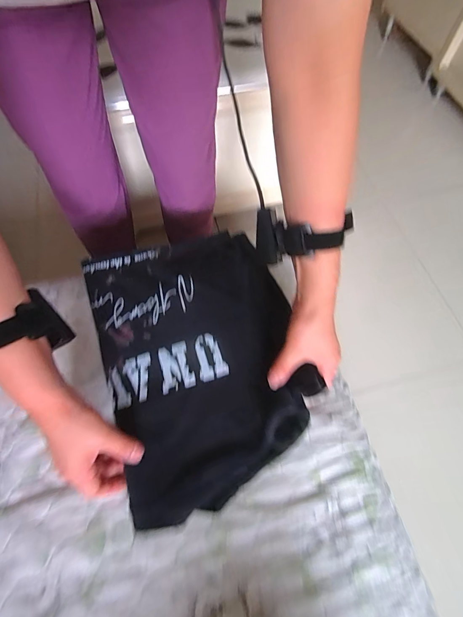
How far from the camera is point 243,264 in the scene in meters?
0.479

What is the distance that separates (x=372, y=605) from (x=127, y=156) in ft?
2.875

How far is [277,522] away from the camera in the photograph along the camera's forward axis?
34.9 cm

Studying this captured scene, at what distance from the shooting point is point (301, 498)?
35.9cm

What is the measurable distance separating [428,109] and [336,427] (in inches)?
63.16

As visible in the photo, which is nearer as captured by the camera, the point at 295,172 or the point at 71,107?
the point at 295,172

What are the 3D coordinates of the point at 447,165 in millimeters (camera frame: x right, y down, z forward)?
(933, -617, 1366)

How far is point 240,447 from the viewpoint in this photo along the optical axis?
368 mm

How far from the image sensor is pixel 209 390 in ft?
1.310

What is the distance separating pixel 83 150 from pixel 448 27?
1.509m

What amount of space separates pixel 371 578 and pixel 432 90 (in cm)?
172.8

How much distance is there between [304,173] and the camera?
30.4cm

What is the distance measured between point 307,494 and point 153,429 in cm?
19.2

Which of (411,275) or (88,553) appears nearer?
(88,553)

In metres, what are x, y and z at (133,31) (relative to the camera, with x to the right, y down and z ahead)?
(-0.124, -0.350, 0.399)

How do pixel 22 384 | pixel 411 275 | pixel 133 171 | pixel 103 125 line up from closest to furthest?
pixel 22 384 → pixel 103 125 → pixel 133 171 → pixel 411 275

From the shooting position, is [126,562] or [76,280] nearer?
[126,562]

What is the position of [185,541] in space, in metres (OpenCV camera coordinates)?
(-0.050, 0.252, 0.342)

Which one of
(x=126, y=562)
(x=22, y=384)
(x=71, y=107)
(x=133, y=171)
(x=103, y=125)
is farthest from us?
(x=133, y=171)

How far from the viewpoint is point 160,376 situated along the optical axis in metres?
0.408

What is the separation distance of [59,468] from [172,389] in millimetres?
140

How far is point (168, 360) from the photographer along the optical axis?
1.365 feet

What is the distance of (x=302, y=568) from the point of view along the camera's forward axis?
1.084 feet
